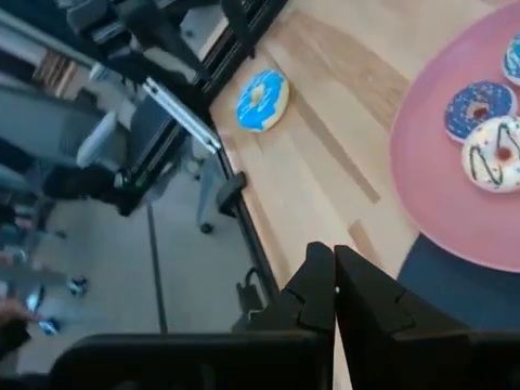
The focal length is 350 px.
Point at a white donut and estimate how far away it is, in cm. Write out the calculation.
Location: (506, 153)
Edge pixels: (505, 116), (505, 192)
Size in pixels = 192 - 116 = 76 px
Physical size ≈ 4.9 cm
Distance from the camera = focal length · physical size / size in pixels = 350 · 4.9 / 76 = 22.6 cm
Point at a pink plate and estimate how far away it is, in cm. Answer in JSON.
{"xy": [482, 223], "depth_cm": 23.5}
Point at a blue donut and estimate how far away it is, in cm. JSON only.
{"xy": [486, 98], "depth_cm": 25.4}
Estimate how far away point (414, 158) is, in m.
0.282
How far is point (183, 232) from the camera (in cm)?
222.0
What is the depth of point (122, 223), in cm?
293.0
